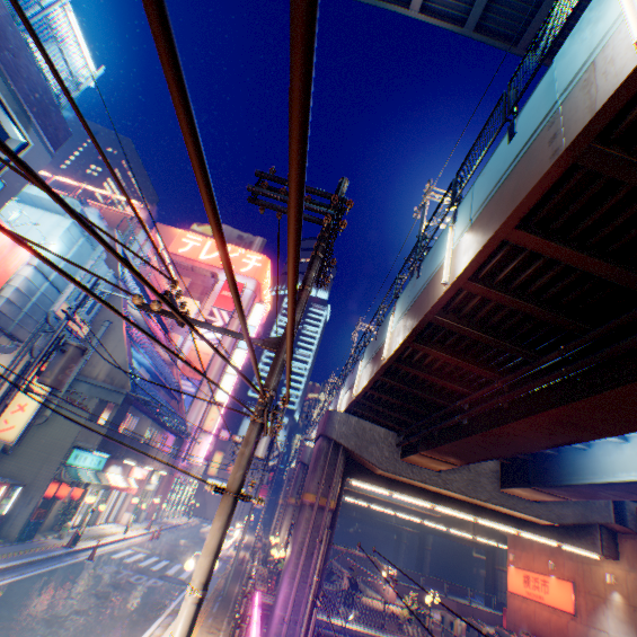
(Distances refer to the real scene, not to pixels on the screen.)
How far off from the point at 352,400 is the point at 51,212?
16.5 m

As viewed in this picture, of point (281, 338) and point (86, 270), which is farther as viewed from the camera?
point (281, 338)

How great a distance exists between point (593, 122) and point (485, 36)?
53.1 ft

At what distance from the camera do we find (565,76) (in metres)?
5.39

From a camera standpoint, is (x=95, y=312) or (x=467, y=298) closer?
(x=467, y=298)

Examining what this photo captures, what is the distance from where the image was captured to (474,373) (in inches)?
460

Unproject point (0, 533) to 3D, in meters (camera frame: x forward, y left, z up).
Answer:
(16.73, 13.91, -9.43)

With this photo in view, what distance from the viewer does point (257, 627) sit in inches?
541

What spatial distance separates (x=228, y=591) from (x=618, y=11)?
78.8ft

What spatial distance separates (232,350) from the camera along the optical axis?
45046 millimetres

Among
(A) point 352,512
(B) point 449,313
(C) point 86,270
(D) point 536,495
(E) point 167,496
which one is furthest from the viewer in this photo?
(A) point 352,512

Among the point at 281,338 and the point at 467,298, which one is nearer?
the point at 281,338

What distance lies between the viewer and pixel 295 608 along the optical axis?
52.9 ft

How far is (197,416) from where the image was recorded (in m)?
40.5

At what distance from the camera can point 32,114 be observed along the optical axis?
10.7m

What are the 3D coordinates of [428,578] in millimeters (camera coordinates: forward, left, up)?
(53930, -16486, -38486)

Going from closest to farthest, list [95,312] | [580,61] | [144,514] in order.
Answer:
[580,61] → [95,312] → [144,514]

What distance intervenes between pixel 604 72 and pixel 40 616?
17798mm

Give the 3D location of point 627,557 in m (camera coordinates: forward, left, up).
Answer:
(18.76, -16.34, -12.60)

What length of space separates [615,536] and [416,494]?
11.5 meters

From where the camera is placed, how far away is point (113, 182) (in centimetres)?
6884

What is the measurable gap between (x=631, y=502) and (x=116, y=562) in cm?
2718

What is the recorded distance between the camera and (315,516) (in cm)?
1744
